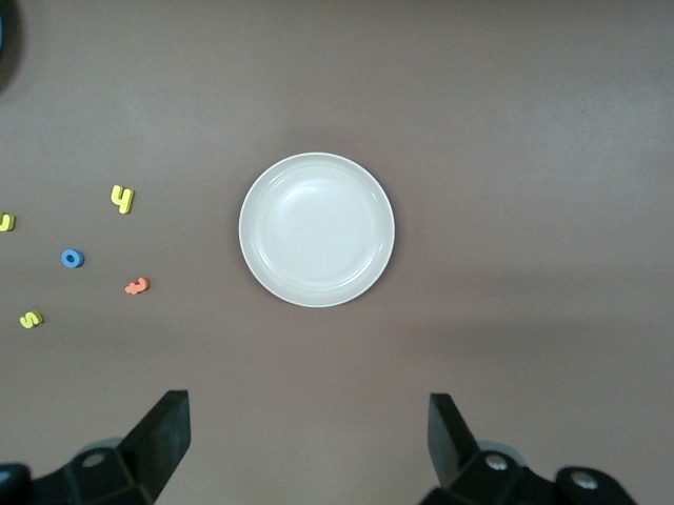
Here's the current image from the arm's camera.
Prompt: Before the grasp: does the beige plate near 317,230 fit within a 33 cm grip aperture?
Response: yes

